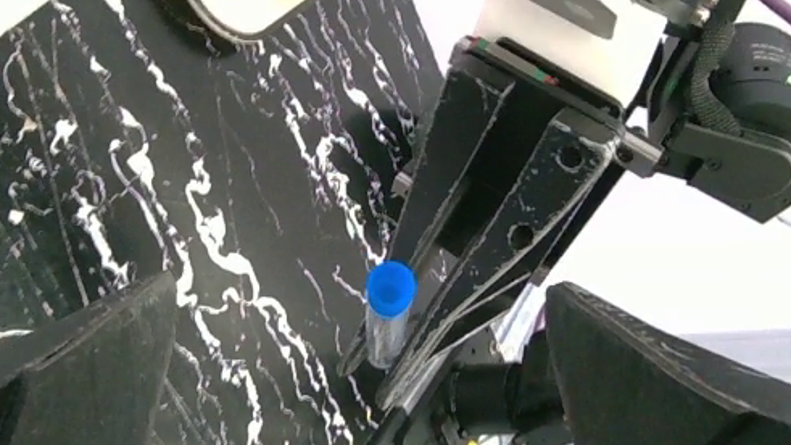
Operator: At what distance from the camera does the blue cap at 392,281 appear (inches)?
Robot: 6.5 in.
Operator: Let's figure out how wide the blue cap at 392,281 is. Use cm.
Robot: 1.3 cm.
